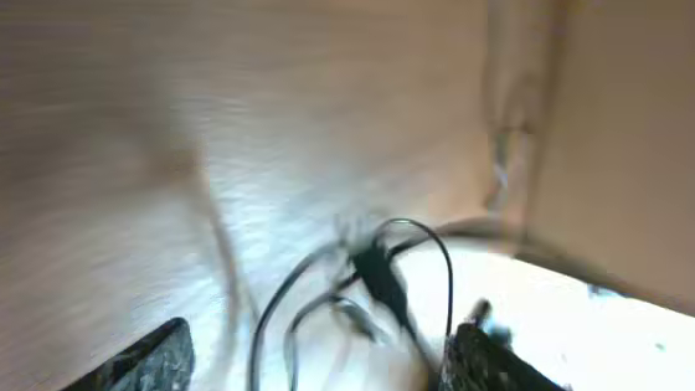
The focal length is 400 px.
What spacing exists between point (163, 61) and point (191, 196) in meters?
0.048

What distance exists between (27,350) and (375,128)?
0.632ft

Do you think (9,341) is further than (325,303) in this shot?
No

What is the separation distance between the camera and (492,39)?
38.3 cm

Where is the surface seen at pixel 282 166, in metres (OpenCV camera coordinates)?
(-0.030, -0.013, 0.183)

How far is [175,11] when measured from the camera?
12.4 centimetres

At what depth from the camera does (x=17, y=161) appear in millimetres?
99

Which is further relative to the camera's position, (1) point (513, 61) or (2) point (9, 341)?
(1) point (513, 61)

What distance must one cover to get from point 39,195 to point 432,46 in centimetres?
25.0

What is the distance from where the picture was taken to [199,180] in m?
0.147

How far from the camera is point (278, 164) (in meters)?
0.181

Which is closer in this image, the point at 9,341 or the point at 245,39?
the point at 9,341

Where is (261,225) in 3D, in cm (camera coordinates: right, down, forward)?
(-3.9, 1.4, 18.1)

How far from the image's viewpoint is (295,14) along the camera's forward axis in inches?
6.62

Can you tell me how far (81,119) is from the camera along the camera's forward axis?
0.357 ft

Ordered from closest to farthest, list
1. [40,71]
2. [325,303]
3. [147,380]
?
[147,380], [40,71], [325,303]

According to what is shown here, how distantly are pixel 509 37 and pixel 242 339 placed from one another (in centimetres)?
39.7

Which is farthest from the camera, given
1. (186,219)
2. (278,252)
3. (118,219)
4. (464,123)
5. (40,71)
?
(464,123)

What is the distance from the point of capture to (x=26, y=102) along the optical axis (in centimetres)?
9.7

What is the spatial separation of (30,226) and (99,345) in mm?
49

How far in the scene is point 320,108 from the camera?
0.197 m

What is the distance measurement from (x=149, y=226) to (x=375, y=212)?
162 millimetres

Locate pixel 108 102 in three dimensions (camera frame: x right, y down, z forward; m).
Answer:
(-0.070, -0.027, 0.114)
